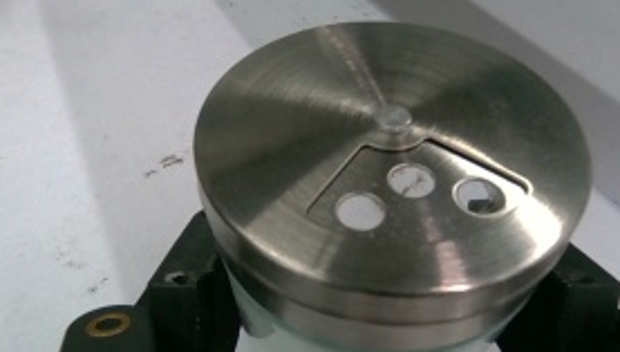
Query: Which is at less depth: the spot at pixel (612, 189) or the spot at pixel (63, 48)? Reply in plain English.
Result: Between the spot at pixel (63, 48) and the spot at pixel (612, 189), the nearer to the camera turns out to be the spot at pixel (612, 189).
Query: Please tell me the depth of the spot at pixel (12, 290) as seen from the camera. Report lengths in centimeters. Reply in plain English.
Result: The camera depth at the spot at pixel (12, 290) is 16.0 cm.
Query: Which is farther from the spot the photo was taken from, the spot at pixel (153, 39) or the spot at pixel (10, 119)? Reply in plain English.
Result: Between the spot at pixel (10, 119) and the spot at pixel (153, 39), the one that lies farther from the camera is the spot at pixel (153, 39).
Query: Checking: how far is the spot at pixel (126, 196) from my camera right now in centimeters? Reply in plain English.
Result: The z-distance from the camera to the spot at pixel (126, 196) is 18.8 cm.
Query: Can you tell how far the spot at pixel (345, 310) is from the camera in centimeters? Reply in plain English.
Result: The spot at pixel (345, 310) lies at roughly 4.2 cm from the camera.
